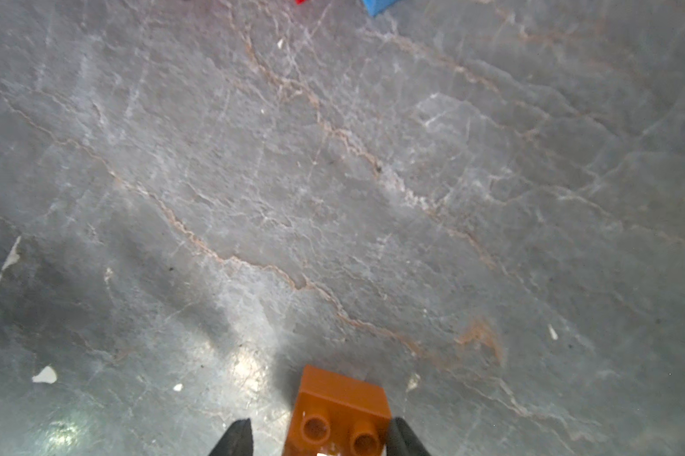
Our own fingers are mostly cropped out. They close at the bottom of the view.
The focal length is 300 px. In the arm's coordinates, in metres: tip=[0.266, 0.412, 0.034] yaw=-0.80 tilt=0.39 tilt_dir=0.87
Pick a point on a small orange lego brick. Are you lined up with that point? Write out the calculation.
Small orange lego brick: at (335, 441)
Going straight down, the gripper lands at: (319, 434)
Gap right in the image ~ 0.005 m
Gap up in the image ~ -0.002 m
Image right, in the arm's axes = (cos(yaw), sin(yaw)) = (cos(-0.80), sin(-0.80)) = (0.697, -0.717)
Image up, in the arm's axes = (-sin(yaw), cos(yaw)) = (0.717, 0.697)
Move = gap right * image right + gap up * image up = 0.005 * (0.697, -0.717) + (-0.002) * (0.717, 0.697) = (0.002, -0.005) m
New position = tip + move = (0.266, 0.412) + (0.002, -0.005) = (0.268, 0.407) m
Distance to move = sqrt(0.002**2 + (-0.005)**2) = 0.005 m
Lined up (within 0.02 m)? 0.005 < 0.02, so yes
